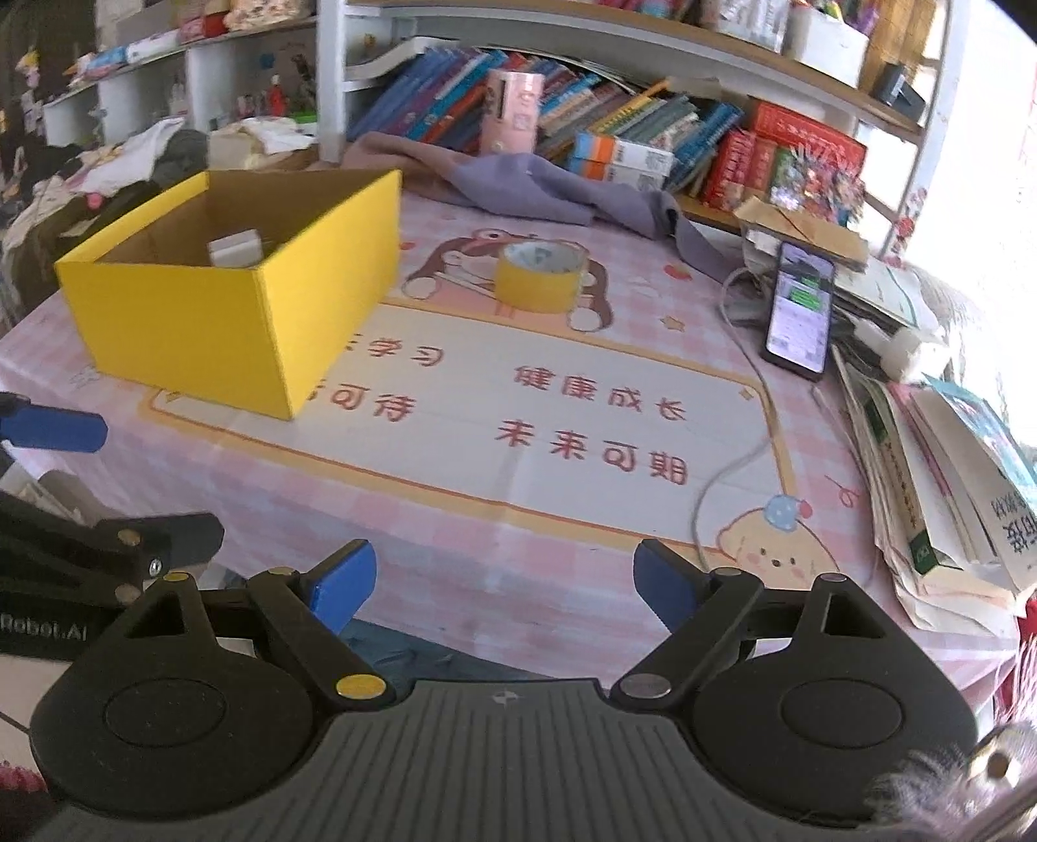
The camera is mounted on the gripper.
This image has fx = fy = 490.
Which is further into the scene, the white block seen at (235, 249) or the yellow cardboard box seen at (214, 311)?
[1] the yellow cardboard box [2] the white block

[2]

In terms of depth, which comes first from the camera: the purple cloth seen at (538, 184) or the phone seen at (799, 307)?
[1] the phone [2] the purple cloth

[1]

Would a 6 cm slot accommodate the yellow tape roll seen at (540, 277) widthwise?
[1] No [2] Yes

[1]

